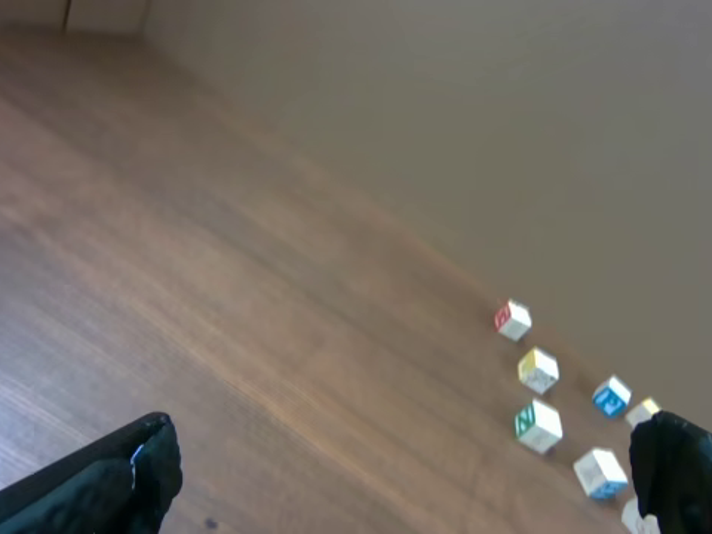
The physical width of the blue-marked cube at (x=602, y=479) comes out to 4 centimeters.
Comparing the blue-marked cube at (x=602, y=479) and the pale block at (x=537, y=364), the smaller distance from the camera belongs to the blue-marked cube.
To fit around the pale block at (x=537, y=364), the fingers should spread 4 centimeters.
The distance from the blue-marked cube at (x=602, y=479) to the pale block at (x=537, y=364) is 13 centimeters.
